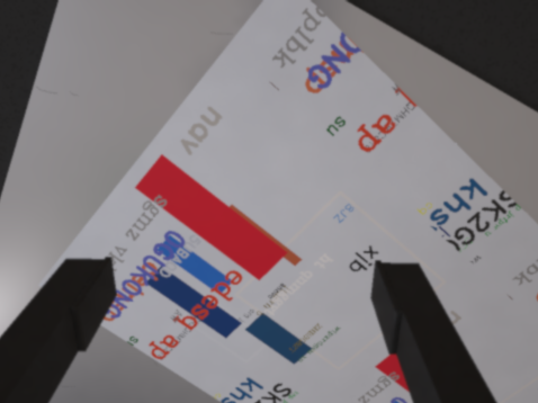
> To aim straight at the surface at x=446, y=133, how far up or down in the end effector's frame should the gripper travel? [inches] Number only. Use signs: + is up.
0.5
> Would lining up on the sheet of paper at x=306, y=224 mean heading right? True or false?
true
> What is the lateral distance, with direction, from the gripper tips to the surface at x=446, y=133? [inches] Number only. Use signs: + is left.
-3.6
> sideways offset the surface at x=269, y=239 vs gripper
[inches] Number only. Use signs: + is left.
-0.2
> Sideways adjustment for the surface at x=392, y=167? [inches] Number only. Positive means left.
-2.6
